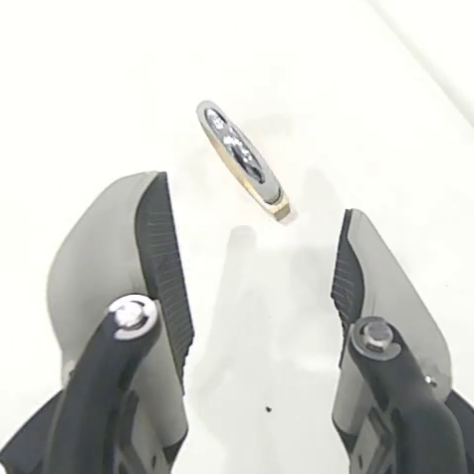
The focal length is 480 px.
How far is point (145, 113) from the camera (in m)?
0.201
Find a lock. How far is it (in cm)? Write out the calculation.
Pixel: (242, 162)
Edges: (199, 103), (286, 215)
Size in the image = sqrt((286 - 199)**2 + (215 - 103)**2) = 142 px
True size ~ 5.4 cm
Depth = focal length * true size / size in the image = 480 * 5.4 / 142 = 18.3 cm
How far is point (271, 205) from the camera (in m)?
0.186
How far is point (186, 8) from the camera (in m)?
0.202
